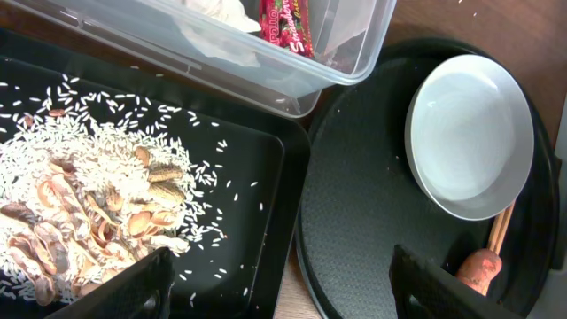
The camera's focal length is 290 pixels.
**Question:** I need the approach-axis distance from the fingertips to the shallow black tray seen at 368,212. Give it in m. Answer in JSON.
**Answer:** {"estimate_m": 0.174}

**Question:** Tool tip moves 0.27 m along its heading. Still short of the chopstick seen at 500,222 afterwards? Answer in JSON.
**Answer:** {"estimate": false}

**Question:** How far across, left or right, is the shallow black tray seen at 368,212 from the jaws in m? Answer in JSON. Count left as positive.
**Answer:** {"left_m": -0.086}

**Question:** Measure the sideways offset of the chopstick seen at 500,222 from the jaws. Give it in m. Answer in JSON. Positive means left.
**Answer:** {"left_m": -0.267}

